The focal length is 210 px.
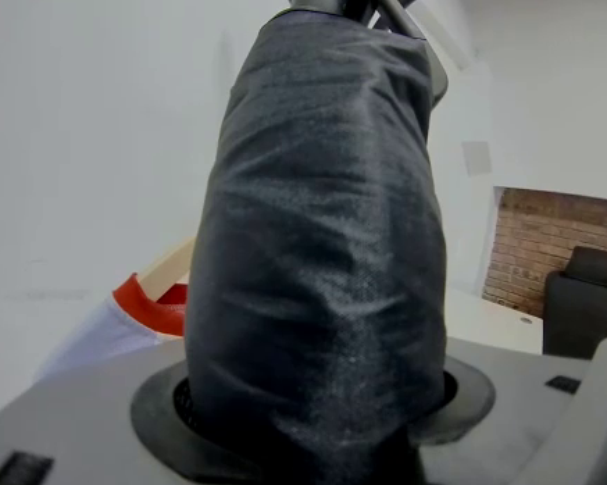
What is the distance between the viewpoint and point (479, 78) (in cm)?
83.2

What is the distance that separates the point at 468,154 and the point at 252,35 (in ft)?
4.352

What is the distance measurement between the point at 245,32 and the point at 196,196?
387 millimetres

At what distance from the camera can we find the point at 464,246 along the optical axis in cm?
112.4

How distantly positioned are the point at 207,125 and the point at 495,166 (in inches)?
58.59

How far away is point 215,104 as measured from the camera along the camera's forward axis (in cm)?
35.4

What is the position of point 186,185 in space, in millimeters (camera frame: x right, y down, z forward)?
(-228, -107, 371)

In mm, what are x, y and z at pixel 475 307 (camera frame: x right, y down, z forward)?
(964, 397, 963)

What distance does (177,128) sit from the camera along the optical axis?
334 mm

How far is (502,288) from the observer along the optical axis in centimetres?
108.2

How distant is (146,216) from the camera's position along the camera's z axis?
0.345 meters

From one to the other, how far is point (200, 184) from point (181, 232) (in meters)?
0.103

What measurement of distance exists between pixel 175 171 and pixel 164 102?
139 millimetres

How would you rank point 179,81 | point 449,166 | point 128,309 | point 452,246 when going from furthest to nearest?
point 452,246 > point 449,166 > point 179,81 > point 128,309

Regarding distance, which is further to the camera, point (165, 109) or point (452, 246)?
point (452, 246)

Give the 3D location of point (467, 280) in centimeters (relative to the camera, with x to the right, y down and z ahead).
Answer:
(104.6, 26.6, 113.1)

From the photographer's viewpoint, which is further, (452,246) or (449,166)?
(452,246)

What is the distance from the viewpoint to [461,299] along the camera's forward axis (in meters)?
1.046

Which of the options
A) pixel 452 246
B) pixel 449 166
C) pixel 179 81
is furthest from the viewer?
pixel 452 246

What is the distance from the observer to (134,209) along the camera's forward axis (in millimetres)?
331

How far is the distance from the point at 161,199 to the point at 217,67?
29.2cm

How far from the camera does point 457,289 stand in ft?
3.839

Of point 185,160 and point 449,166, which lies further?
point 449,166
